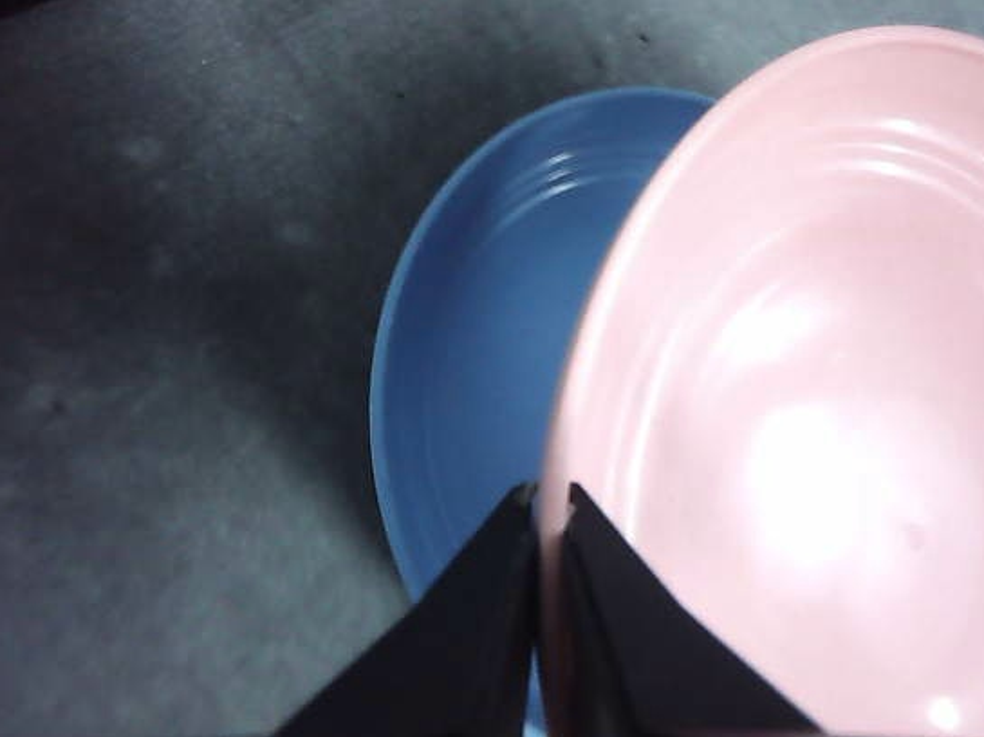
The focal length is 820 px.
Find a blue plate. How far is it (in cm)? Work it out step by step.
Location: (501, 261)
Opposite edges: (388, 541), (595, 93)
Span in pixels = sqrt((595 - 388)**2 + (541 - 93)**2) = 494 px
True span ~ 14.1 cm
Depth = focal length * true span / span in pixels = 820 * 14.1 / 494 = 23.4 cm
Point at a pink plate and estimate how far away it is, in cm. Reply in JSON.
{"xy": [836, 394], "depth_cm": 15.7}
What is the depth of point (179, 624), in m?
0.20
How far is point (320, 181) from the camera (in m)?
0.24
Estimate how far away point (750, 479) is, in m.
0.14
